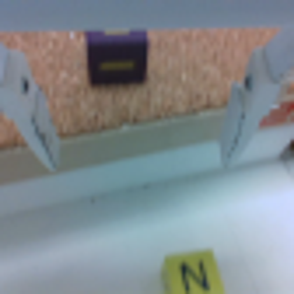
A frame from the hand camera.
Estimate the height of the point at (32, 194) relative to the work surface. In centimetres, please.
2.6 centimeters

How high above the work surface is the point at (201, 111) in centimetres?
10.6 centimeters

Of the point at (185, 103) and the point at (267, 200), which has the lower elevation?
the point at (267, 200)

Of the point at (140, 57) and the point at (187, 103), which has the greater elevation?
the point at (140, 57)

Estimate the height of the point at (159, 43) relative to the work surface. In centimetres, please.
10.8 centimeters

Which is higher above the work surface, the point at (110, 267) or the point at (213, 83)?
the point at (213, 83)

